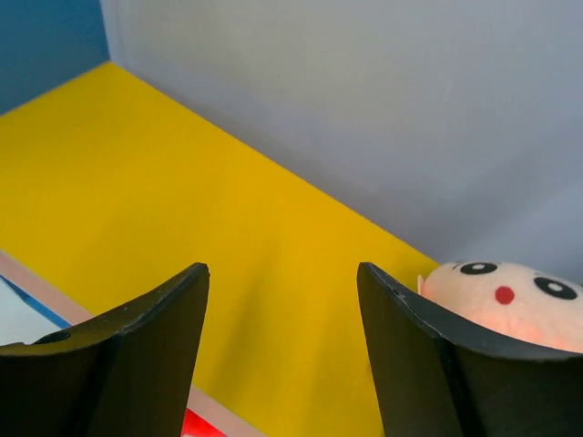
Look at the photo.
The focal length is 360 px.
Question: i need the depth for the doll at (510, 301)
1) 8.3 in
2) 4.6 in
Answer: 1

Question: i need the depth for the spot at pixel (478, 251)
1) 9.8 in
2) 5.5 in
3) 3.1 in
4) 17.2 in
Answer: 4

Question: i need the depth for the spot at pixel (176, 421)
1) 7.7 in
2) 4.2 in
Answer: 2

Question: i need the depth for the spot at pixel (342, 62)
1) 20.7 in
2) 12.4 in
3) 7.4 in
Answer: 2

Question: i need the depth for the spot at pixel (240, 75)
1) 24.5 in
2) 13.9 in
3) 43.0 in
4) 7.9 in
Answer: 2

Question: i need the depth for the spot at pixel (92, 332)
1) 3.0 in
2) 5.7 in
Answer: 1

